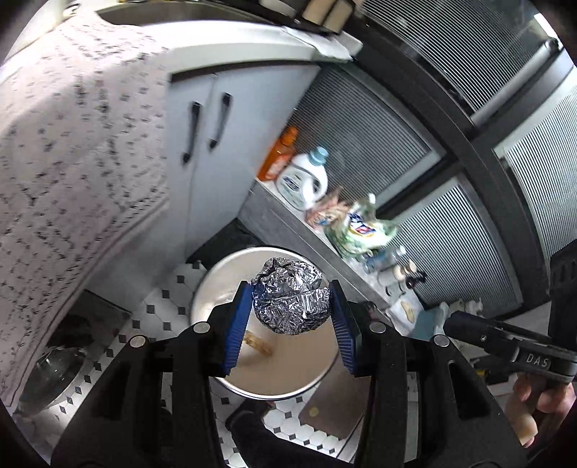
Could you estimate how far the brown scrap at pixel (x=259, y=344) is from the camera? 45.4cm
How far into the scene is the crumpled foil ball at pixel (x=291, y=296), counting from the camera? 11.2cm
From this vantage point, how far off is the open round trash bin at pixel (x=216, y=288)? 32.4cm
